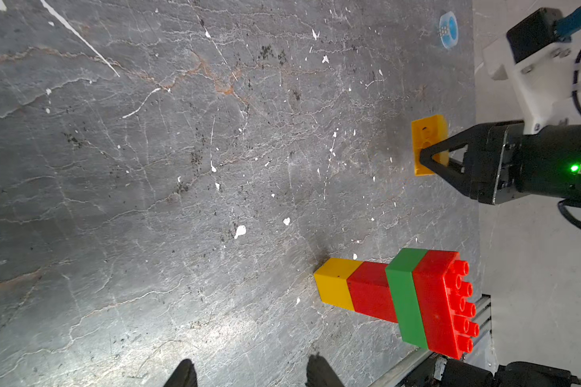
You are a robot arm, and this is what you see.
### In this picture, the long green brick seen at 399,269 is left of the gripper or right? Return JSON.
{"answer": "right"}

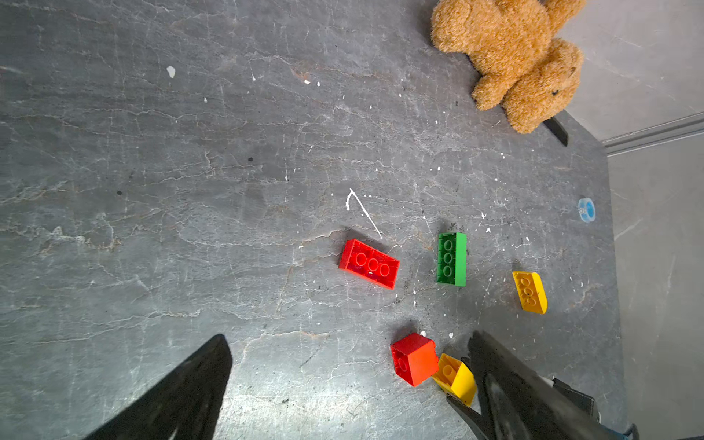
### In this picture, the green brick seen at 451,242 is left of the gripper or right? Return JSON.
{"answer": "right"}

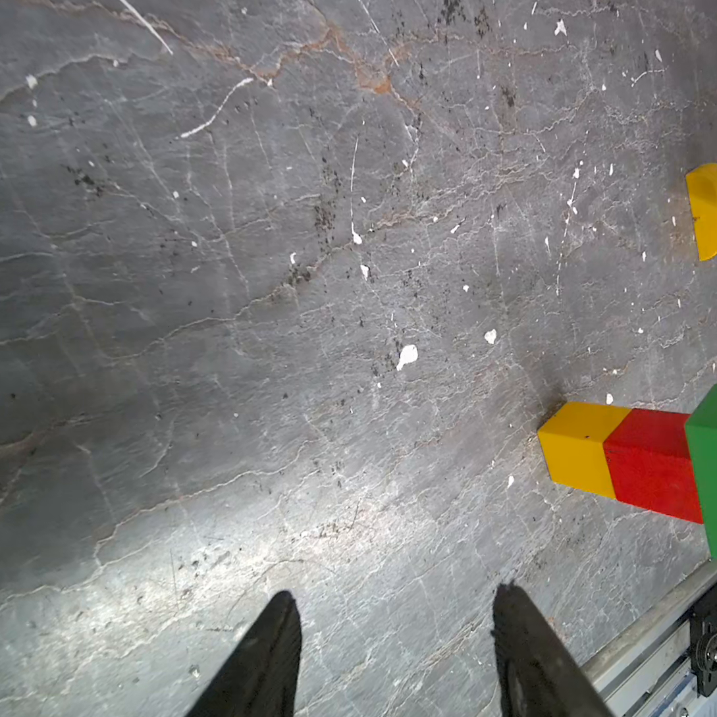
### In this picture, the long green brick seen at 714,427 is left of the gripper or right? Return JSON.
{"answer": "right"}

